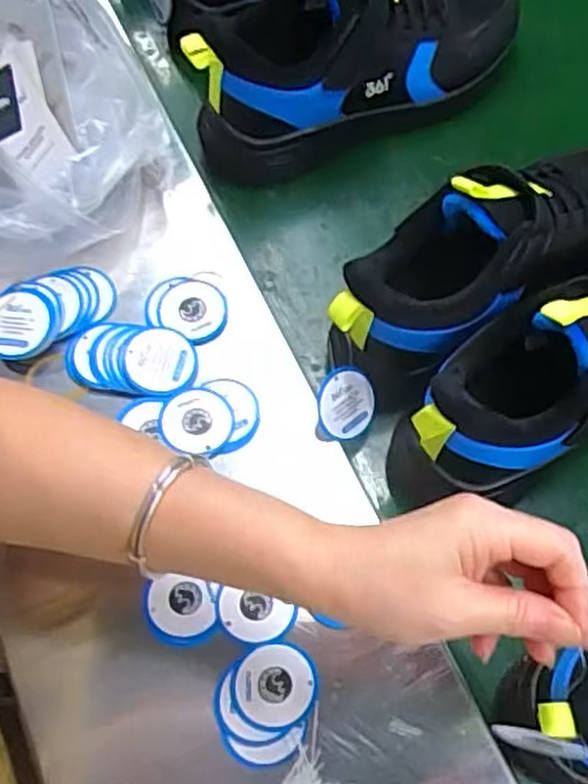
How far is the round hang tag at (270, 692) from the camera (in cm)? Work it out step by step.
Endpoints: (275, 644), (275, 729)
Actual size ≈ 4.9 cm
Size in pixels = 729 − 644 = 85 px
Focal length ≈ 750 px
Distance = focal length × actual size / size in pixels = 750 × 4.9 / 85 = 43.2 cm
